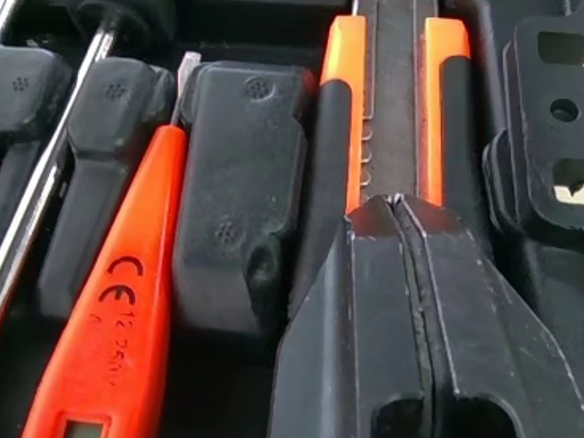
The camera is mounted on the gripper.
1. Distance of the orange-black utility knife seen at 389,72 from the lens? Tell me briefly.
110mm.
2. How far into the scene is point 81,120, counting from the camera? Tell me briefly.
Around 109mm.
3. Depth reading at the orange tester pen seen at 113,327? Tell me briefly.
Roughly 89mm from the viewpoint.
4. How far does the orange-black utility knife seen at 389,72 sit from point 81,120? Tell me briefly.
My estimate is 54mm.
